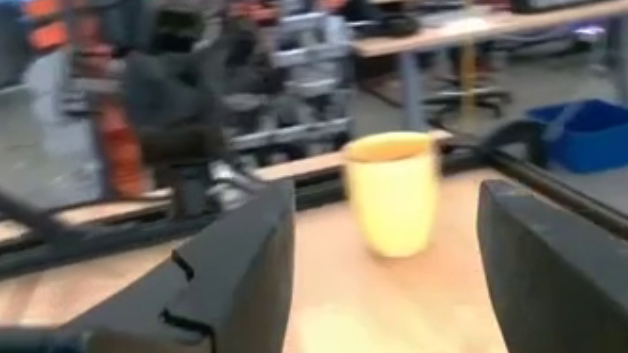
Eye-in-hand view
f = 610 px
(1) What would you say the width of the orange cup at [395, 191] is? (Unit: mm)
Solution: 85 mm
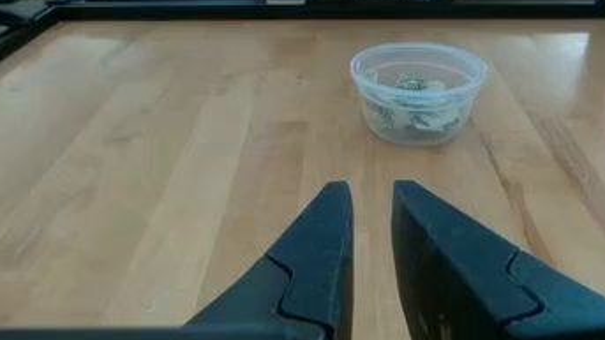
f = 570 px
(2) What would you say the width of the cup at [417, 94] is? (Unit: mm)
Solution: 89 mm
